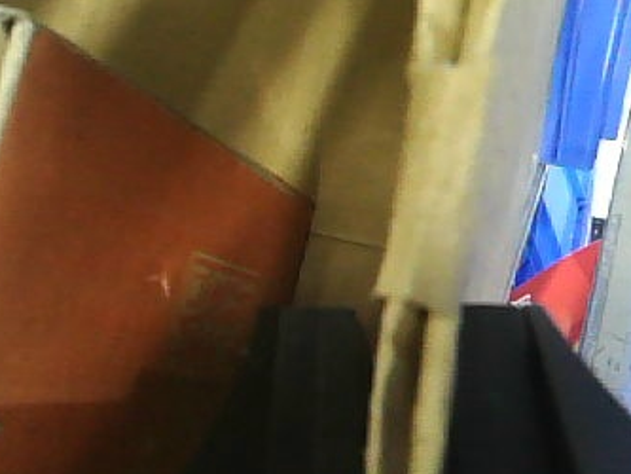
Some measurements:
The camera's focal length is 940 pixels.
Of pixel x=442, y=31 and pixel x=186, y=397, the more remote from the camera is pixel x=186, y=397.
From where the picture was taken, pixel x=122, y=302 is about 173 mm away.
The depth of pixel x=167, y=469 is 216 mm.
